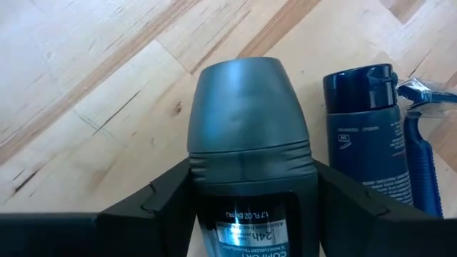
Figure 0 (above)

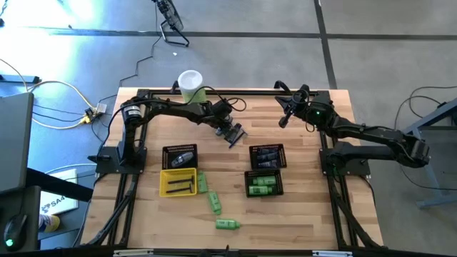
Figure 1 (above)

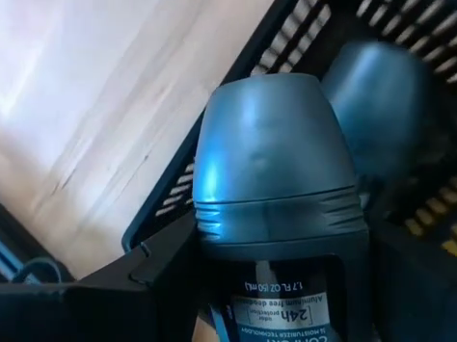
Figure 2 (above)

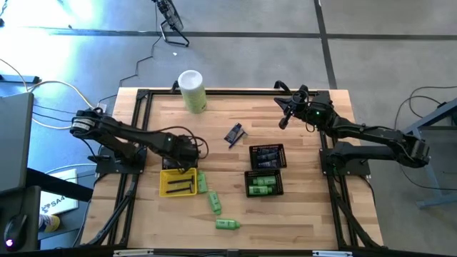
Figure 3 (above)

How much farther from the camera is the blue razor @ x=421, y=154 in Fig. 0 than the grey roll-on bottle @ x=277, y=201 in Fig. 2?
0.039 meters
